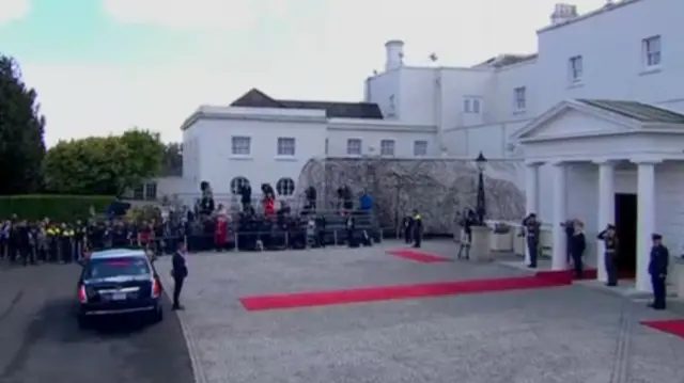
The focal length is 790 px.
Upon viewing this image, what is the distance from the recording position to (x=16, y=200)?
142 ft

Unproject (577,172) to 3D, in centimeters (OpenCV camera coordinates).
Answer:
(742, -61, 2491)

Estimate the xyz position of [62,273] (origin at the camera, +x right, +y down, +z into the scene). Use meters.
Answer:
(-9.48, 2.79, 26.83)

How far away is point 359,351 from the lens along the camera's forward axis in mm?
14000

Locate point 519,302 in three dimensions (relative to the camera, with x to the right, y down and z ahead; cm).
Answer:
(429, 268, 1906)

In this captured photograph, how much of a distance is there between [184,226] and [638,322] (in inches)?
822

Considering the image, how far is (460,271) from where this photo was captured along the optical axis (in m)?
25.0

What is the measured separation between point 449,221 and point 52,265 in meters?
19.8

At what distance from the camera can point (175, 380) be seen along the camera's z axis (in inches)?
485

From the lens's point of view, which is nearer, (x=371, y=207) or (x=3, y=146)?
(x=371, y=207)

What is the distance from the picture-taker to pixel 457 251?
3183cm

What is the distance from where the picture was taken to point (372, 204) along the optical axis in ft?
126

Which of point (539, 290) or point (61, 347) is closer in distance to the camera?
point (61, 347)

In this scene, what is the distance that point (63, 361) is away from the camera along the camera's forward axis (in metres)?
13.7

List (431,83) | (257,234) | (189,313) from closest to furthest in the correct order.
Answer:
(189,313) → (257,234) → (431,83)

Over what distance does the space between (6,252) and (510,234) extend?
1967 cm

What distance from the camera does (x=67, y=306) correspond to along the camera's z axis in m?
19.8

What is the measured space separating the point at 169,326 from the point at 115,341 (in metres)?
1.54

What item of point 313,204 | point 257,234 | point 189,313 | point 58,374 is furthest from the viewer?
point 313,204

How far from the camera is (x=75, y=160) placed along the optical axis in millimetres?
50312

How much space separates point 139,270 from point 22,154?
33.6 meters

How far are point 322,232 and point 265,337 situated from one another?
18.9 m

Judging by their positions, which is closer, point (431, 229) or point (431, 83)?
point (431, 229)
